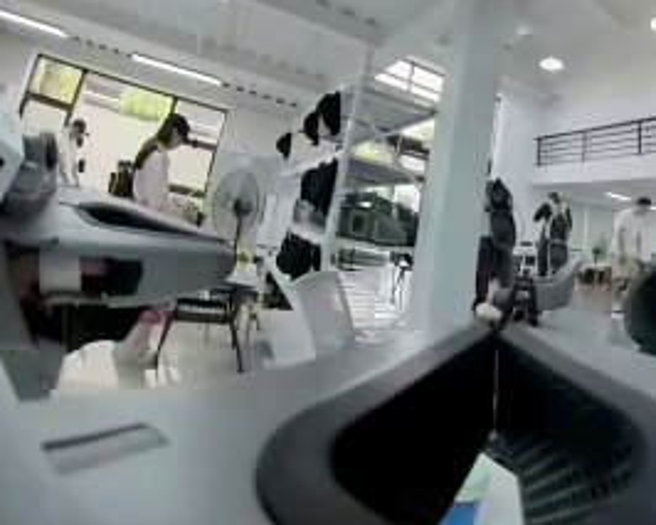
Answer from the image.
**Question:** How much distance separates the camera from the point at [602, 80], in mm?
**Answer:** 5189

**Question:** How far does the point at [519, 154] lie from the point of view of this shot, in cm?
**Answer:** 638.6

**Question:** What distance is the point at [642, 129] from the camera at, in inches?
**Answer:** 179.9

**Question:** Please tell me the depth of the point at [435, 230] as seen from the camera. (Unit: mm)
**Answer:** 1735

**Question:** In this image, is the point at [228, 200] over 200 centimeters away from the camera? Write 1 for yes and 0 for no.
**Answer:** 1

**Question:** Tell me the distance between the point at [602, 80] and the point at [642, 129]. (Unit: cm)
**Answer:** 145.5

